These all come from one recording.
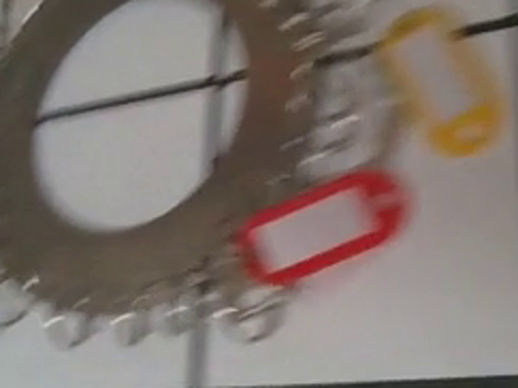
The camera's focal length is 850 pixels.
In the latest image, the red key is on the right.
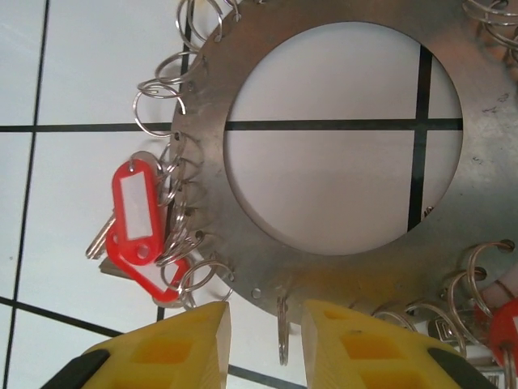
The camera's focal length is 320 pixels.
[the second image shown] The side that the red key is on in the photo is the left.
